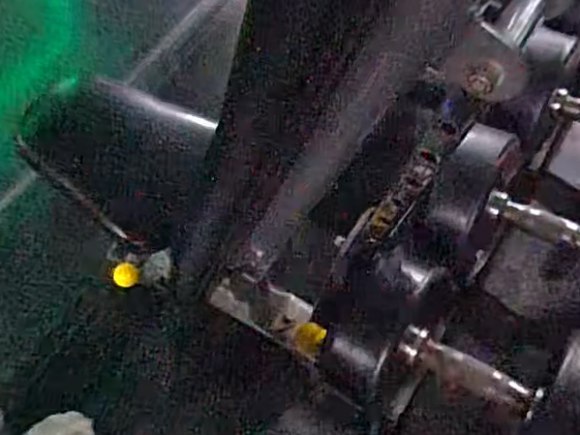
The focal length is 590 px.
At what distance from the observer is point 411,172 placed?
69.5 cm

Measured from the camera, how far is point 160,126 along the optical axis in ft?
2.605

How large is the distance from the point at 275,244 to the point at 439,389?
0.310m

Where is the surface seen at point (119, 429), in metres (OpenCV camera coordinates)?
(-0.344, 0.429, 1.229)

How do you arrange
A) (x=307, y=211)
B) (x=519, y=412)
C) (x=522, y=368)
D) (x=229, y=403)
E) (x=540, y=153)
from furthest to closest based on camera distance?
(x=229, y=403)
(x=540, y=153)
(x=307, y=211)
(x=522, y=368)
(x=519, y=412)

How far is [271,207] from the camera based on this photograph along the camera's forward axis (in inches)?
31.86

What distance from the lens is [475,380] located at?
62.8 centimetres

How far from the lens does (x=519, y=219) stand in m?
0.731

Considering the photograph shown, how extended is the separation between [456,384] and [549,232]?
22.9 centimetres

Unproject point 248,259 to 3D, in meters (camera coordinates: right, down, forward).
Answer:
(-0.059, 0.061, 0.868)

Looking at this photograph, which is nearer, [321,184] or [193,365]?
[321,184]

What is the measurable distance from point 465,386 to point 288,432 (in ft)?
2.143

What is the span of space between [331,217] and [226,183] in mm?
147

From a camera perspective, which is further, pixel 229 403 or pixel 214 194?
pixel 229 403

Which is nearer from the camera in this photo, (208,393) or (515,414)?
(515,414)

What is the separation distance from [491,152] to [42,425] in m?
1.018

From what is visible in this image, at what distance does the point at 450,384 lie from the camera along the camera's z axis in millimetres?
644

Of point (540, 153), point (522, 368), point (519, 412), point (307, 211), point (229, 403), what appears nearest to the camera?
point (519, 412)

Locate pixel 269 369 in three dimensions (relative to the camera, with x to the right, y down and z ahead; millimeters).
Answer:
(-42, 314, 1235)

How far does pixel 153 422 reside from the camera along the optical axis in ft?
4.057

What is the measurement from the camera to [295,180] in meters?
0.772

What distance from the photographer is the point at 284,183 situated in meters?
0.780

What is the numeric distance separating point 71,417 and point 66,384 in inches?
2.65
